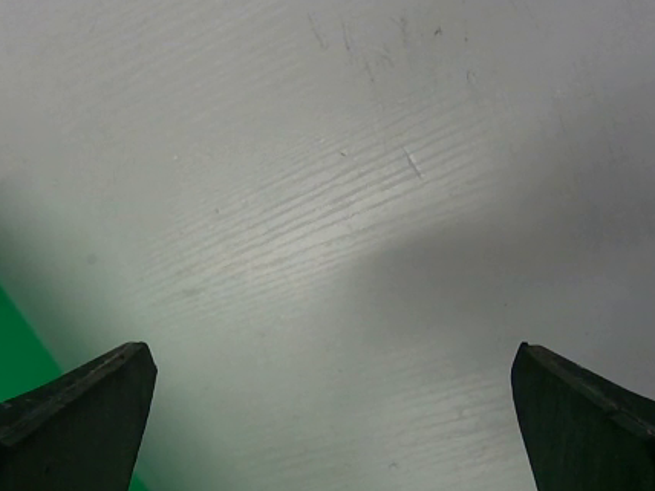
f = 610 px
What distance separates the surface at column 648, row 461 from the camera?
0.082m.
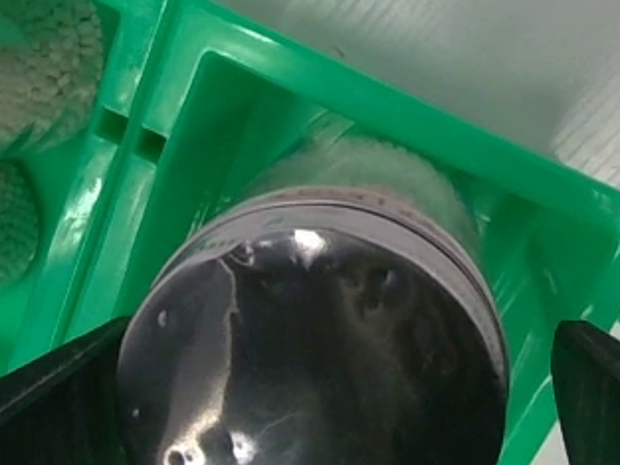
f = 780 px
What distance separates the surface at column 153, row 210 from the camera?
0.191m.
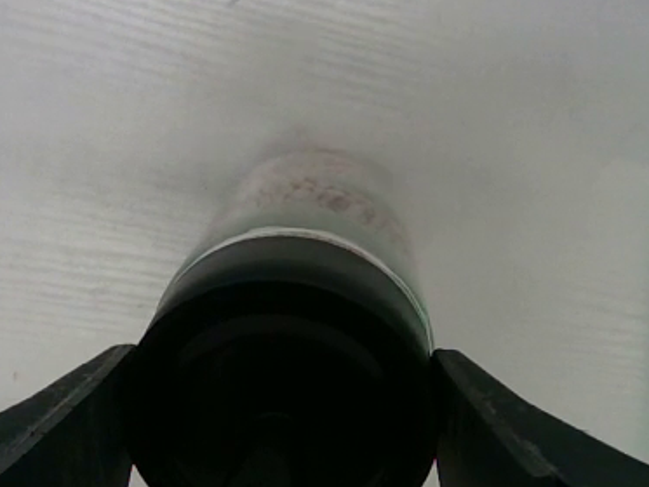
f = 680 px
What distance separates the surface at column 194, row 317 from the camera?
0.118m.
